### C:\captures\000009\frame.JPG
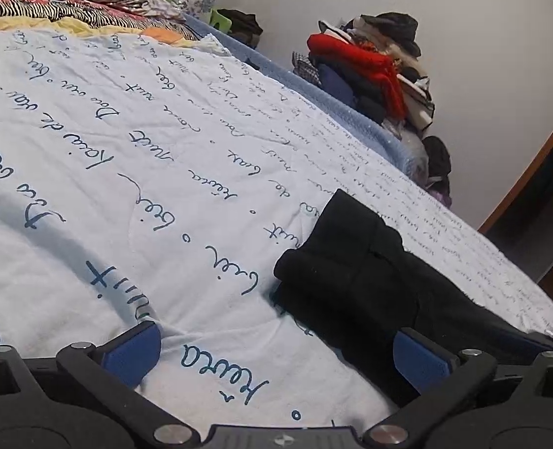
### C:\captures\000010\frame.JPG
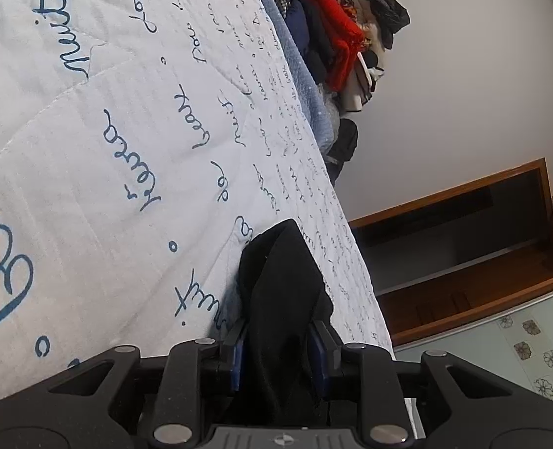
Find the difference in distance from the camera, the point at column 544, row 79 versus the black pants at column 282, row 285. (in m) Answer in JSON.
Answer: {"value_m": 1.867}
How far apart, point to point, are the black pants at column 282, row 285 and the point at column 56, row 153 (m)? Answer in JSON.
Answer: {"value_m": 0.109}
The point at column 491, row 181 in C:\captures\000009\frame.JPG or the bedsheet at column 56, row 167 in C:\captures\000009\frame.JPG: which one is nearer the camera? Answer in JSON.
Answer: {"value": "bedsheet at column 56, row 167 in C:\\captures\\000009\\frame.JPG"}
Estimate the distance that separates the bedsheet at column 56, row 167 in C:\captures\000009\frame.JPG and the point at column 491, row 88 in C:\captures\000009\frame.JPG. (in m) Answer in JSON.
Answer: {"value_m": 2.676}
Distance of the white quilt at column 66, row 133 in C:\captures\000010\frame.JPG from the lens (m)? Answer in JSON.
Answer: {"value_m": 0.101}
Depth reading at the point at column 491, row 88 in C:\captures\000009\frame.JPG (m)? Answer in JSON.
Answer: {"value_m": 2.102}
